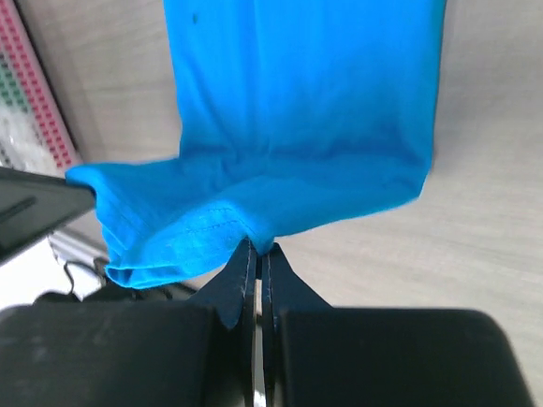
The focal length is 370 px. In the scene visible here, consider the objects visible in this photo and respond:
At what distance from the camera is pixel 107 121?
41.8cm

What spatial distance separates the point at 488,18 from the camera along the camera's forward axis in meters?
0.172

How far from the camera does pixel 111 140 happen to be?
42.9 cm

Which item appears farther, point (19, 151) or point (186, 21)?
point (19, 151)

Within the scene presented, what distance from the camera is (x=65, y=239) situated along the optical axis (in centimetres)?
66.0

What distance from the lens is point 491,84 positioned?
181 millimetres

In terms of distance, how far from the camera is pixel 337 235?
0.906 ft

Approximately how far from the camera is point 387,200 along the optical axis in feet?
0.651

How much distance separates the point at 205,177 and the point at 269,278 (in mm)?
186

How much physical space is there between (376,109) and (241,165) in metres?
0.115

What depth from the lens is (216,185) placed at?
26.6 cm

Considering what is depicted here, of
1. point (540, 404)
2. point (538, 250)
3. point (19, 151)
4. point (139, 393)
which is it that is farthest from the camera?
point (19, 151)

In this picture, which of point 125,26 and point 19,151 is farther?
point 19,151

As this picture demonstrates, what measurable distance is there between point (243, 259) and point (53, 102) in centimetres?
46.7

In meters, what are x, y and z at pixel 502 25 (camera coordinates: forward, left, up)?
(0.170, -0.107, 0.083)

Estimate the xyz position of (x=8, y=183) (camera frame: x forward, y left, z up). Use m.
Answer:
(0.221, 0.161, 0.012)

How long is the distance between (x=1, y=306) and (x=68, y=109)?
1.512ft

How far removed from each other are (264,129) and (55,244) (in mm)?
617

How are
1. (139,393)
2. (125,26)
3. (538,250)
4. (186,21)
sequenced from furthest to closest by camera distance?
(125,26), (186,21), (538,250), (139,393)

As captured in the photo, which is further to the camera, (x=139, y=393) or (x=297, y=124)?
(x=297, y=124)

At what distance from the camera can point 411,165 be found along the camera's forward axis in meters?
0.211

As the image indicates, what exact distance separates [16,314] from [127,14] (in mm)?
361

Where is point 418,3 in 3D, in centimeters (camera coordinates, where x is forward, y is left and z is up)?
(18.1, -7.3, 10.0)
